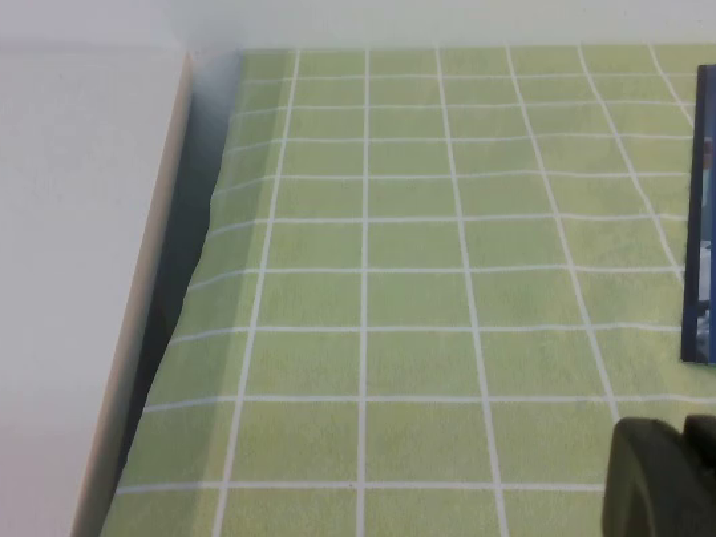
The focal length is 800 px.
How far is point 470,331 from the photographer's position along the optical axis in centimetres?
35.7

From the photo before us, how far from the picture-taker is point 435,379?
334 millimetres

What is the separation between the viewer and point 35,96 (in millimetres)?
533

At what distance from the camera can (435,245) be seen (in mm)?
408

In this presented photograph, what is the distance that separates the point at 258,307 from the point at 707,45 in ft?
1.35

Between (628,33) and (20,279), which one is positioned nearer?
(20,279)

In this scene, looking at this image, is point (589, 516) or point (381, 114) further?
point (381, 114)

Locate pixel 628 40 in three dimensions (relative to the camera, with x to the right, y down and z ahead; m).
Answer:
(0.198, -0.167, 0.593)

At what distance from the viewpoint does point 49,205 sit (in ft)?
1.43

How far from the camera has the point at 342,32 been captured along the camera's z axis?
58.6cm

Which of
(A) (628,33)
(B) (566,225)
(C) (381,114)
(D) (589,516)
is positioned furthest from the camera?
(A) (628,33)

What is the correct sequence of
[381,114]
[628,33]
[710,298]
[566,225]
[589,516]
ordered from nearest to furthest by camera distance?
[589,516], [710,298], [566,225], [381,114], [628,33]

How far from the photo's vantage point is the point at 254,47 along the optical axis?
1.939 ft

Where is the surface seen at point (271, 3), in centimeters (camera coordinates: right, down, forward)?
(-6.1, -18.7, 56.8)

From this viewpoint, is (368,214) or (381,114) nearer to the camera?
(368,214)

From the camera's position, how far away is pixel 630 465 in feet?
0.33

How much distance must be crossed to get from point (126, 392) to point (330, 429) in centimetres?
9.7

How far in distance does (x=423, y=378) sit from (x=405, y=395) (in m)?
0.01

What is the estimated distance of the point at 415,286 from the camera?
38.2 cm

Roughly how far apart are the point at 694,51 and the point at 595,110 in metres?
0.12

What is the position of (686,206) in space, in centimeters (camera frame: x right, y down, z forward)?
(17.5, -3.3, 43.1)

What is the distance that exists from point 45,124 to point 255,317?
23.1 centimetres

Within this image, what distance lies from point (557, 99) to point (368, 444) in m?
0.31
